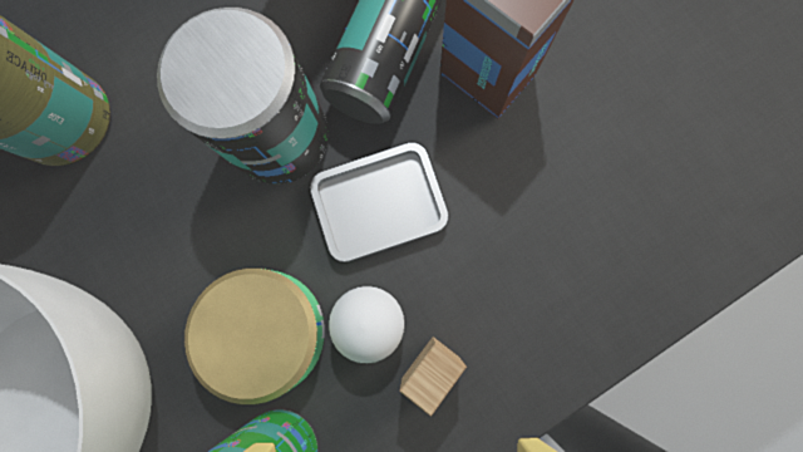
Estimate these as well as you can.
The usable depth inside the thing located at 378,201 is 9 mm.
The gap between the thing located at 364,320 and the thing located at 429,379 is 16 mm.
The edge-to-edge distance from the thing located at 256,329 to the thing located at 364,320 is 7 mm.
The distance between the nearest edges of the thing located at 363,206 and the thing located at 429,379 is 67 mm.
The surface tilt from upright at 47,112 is 0 deg.
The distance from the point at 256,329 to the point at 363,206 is 110 mm.
